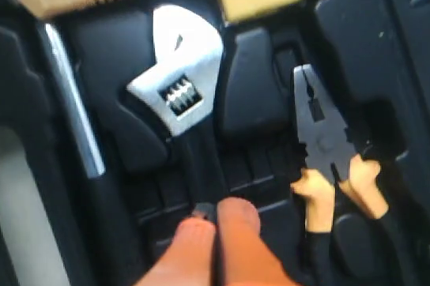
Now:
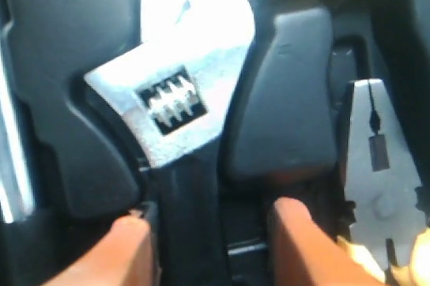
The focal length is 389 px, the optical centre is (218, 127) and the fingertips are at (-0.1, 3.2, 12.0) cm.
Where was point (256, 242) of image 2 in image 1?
[248, 181]
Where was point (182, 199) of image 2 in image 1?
[195, 154]
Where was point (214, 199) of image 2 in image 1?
[215, 152]
